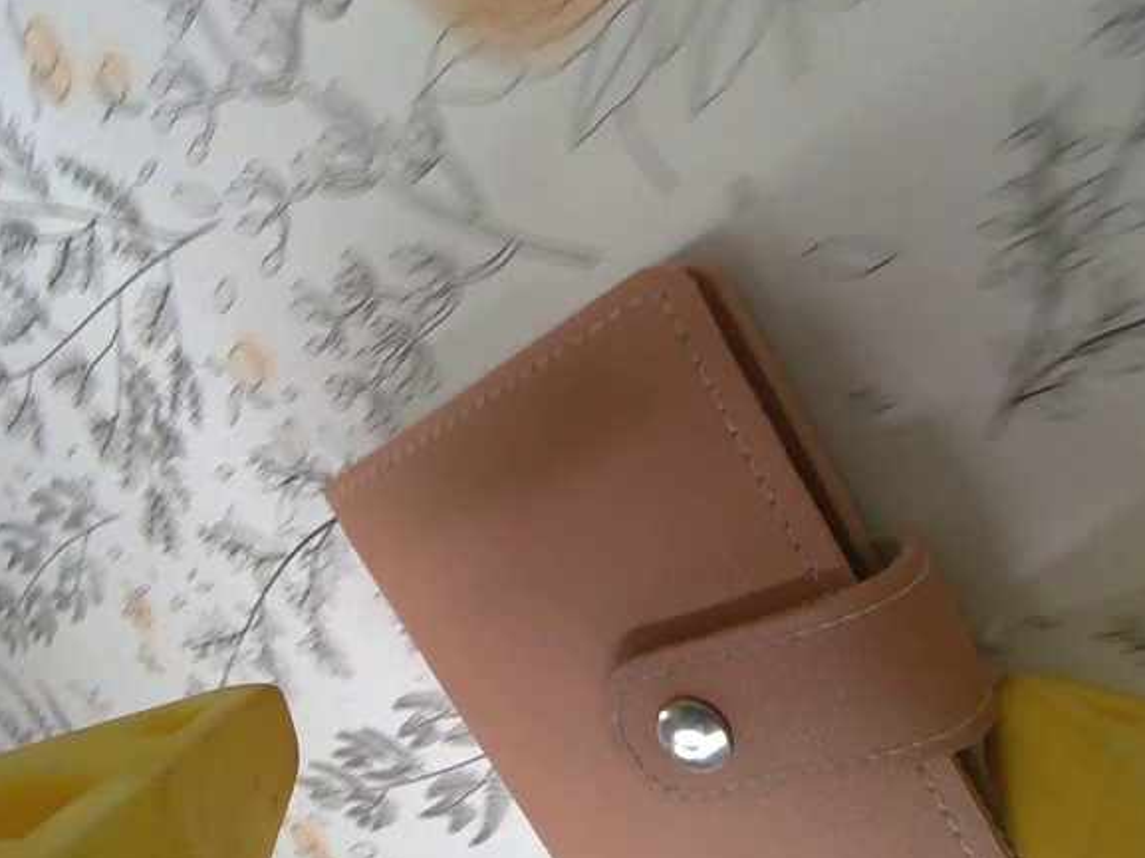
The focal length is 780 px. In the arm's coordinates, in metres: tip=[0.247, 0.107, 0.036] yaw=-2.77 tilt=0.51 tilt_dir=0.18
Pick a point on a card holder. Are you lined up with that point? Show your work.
Card holder: pixel (588, 545)
Spot straight below the gripper: (652, 706)
Error right in the image ≈ -0.011 m
Error up in the image ≈ 0.017 m
Image right, in the arm's axes = (cos(yaw), sin(yaw)) = (cos(-2.77), sin(-2.77)) = (-0.932, -0.363)
Image up, in the arm's axes = (-sin(yaw), cos(yaw)) = (0.363, -0.932)
Move = error right * image right + error up * image up = -0.011 * (-0.932, -0.363) + 0.017 * (0.363, -0.932) = (0.016, -0.012) m
New position = tip + move = (0.247, 0.107) + (0.016, -0.012) = (0.263, 0.095) m
Distance to move = sqrt(0.016^2 + (-0.012)^2) = 0.02000 m
Lined up (within 0.02 m)? 0.02000 >= 0.02, so no
